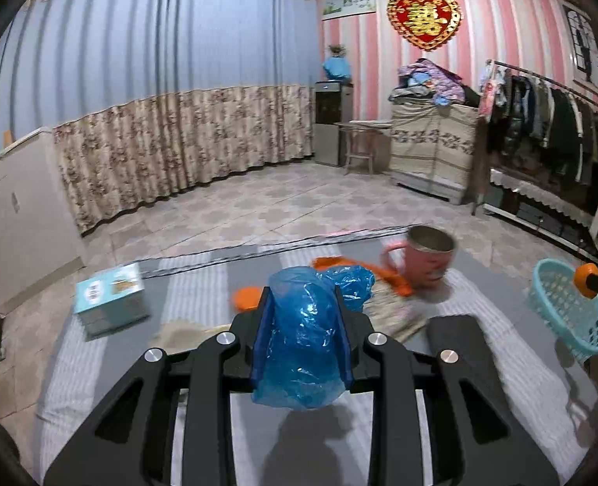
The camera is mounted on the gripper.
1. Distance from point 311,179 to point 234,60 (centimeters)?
In the real scene, point 234,60 and point 311,179 are separated by 150.2 cm, point to point.
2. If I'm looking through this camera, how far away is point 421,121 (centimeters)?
In camera coordinates, point 421,121 has a depth of 167.7 cm.
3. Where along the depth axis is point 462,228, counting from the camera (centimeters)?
Along the camera's viewing axis, point 462,228 is 143.1 cm out.
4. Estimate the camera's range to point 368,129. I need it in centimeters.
Relative to the camera, point 368,129 sits at a depth of 233.9 cm.
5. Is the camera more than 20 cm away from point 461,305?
Yes.
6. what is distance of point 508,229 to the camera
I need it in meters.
Looking through the camera, point 508,229 is about 1.406 m away.
